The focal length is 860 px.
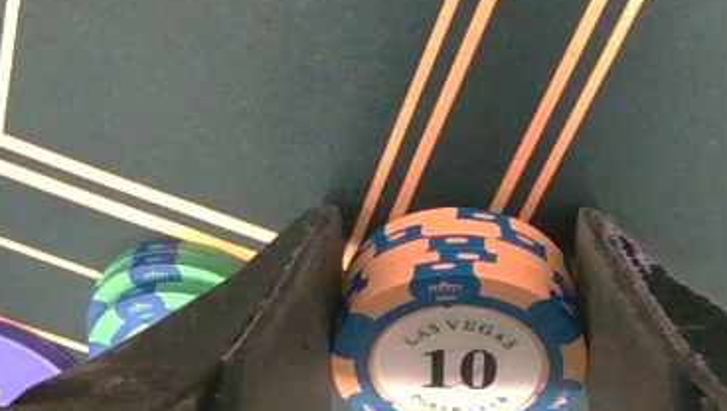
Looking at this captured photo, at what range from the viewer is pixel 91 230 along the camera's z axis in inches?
6.60

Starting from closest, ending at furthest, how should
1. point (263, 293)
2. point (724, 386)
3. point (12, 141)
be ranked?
point (724, 386), point (263, 293), point (12, 141)

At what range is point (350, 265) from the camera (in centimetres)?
14.9

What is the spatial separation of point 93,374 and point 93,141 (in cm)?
7.9

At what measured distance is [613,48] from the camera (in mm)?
128

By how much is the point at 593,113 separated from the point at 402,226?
3.6 centimetres

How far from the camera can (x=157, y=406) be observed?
0.07m

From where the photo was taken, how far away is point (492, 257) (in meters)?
0.13

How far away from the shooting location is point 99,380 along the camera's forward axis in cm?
8.2

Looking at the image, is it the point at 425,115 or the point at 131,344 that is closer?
the point at 131,344

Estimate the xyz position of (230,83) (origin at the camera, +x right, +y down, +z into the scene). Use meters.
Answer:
(-0.022, -0.020, 0.145)

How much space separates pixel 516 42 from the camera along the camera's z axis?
0.13m

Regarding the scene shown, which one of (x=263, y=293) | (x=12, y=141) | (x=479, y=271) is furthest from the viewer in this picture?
(x=12, y=141)

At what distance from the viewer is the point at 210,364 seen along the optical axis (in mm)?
85

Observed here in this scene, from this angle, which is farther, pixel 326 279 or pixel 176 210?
pixel 176 210

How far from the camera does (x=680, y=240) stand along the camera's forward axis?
14.5 centimetres

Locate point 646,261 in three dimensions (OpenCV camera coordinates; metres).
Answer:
(0.038, 0.008, 0.113)

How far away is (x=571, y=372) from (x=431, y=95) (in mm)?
49

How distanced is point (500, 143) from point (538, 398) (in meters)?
0.04

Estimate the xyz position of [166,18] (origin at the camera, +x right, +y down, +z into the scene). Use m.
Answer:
(-0.031, -0.030, 0.140)

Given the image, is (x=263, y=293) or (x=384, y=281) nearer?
(x=263, y=293)

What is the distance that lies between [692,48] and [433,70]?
4.1 cm
